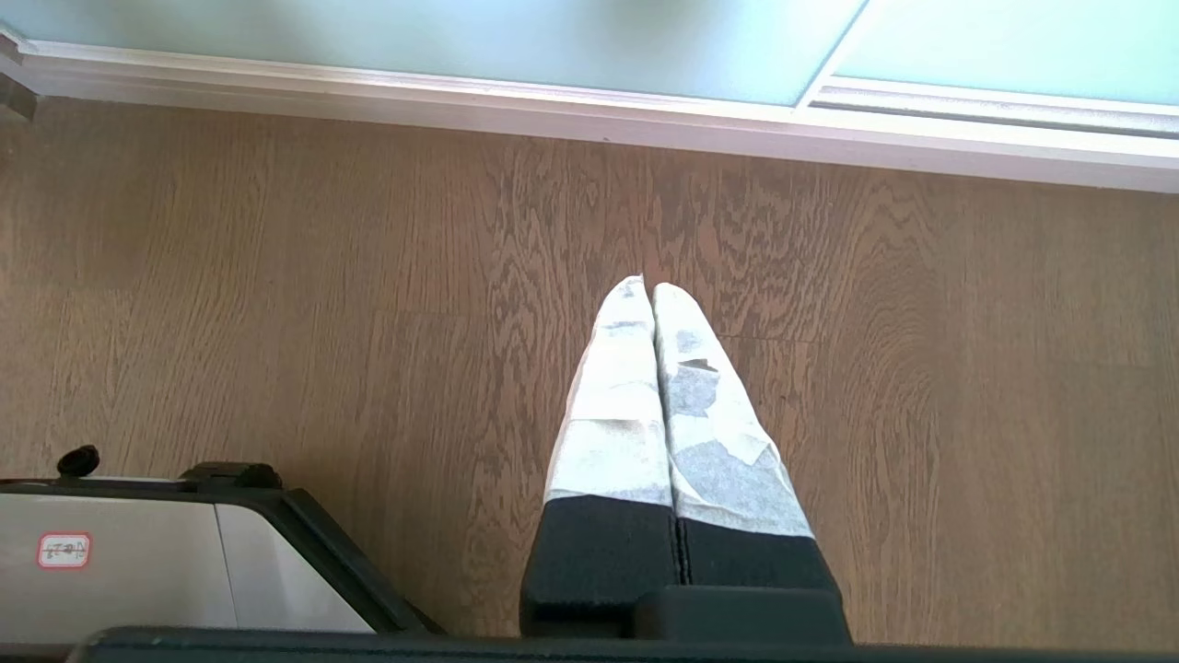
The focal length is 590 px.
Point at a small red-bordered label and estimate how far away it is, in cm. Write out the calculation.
Position in the image: (63, 546)
Endpoints: (37, 550), (90, 550)
Apparent span = 90 - 37 = 53 px
True span ≈ 3.3 cm
Distance = focal length · true span / apparent span = 590 · 3.3 / 53 = 36.7 cm
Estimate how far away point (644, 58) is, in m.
0.570
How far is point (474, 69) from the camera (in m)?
0.610
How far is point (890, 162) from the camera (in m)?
0.710
